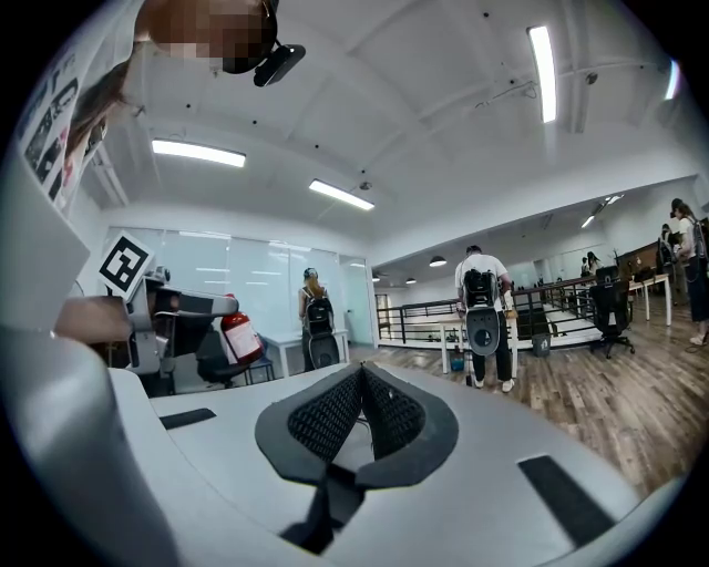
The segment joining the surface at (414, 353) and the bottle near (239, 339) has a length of 349.5 centimetres.
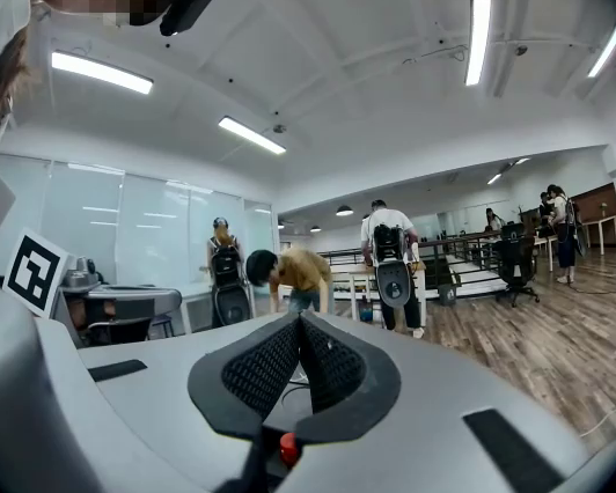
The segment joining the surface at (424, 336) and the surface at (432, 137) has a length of 325.0 centimetres.
